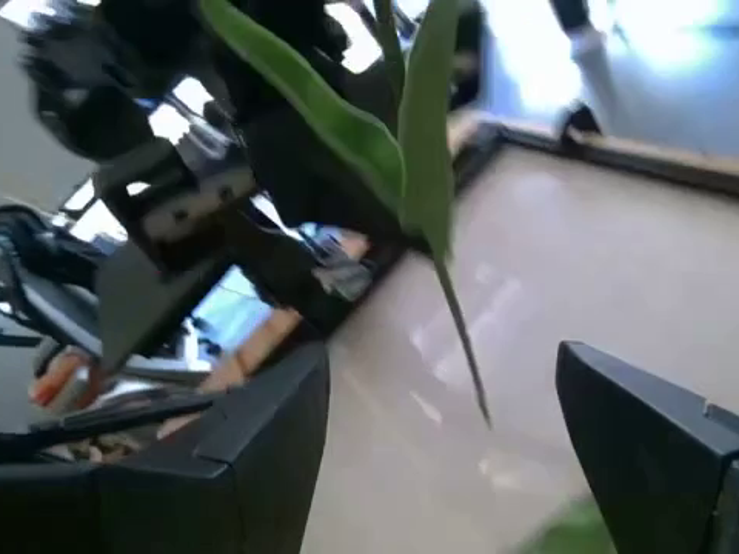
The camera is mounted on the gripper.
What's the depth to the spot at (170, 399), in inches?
26.6 inches.
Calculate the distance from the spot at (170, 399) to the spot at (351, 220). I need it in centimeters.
56.4 centimeters.
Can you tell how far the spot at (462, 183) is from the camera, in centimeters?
74.9 centimeters.
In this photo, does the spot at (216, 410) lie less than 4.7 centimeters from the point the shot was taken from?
No.
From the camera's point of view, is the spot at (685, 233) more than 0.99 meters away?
No.
